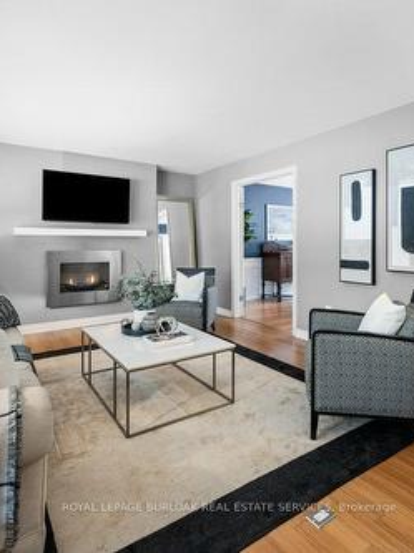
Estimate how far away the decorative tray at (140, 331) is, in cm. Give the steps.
Edge pixels: (120, 326), (156, 332)
Physical size ≈ 27.6 cm
Size in the image = √((156 - 120)² + (332 - 326)²) = 36 px
Focal length ≈ 360 px
Depth = focal length · physical size / size in the image = 360 · 27.6 / 36 = 276.0 cm
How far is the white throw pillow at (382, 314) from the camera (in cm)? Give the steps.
Edge pixels: (386, 292), (359, 332)
Physical size ≈ 28.6 cm
Size in the image = √((386 - 359)² + (332 - 292)²) = 48 px
Depth = focal length · physical size / size in the image = 360 · 28.6 / 48 = 214.5 cm
